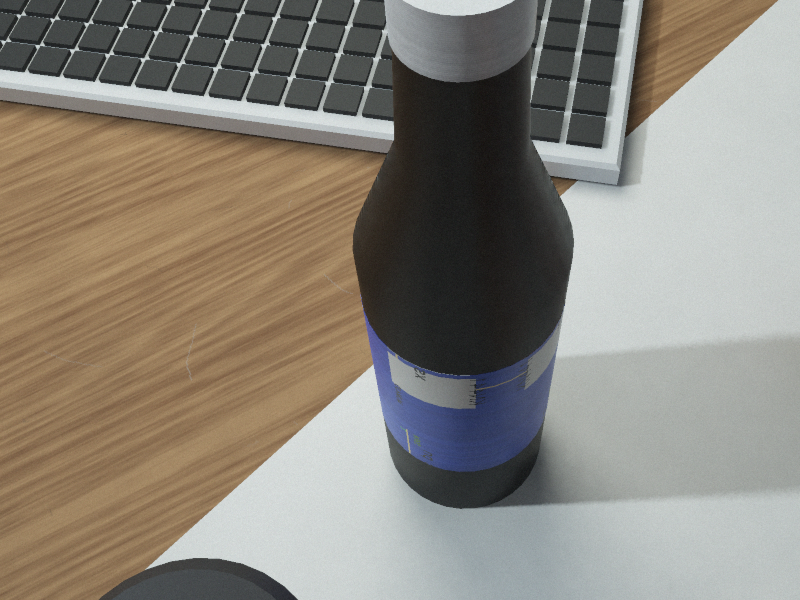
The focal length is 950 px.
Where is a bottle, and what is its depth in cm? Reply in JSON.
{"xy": [463, 253], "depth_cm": 22.7}
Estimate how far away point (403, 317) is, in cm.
24.6
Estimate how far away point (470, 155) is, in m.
0.205
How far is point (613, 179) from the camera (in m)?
0.430
